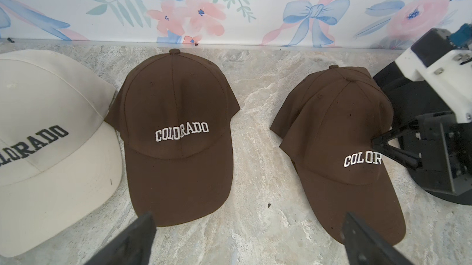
<question>distance gripper fingertips→the brown cap located at (x=334, y=118) (inches)?</question>
<answer>~9.1 in</answer>
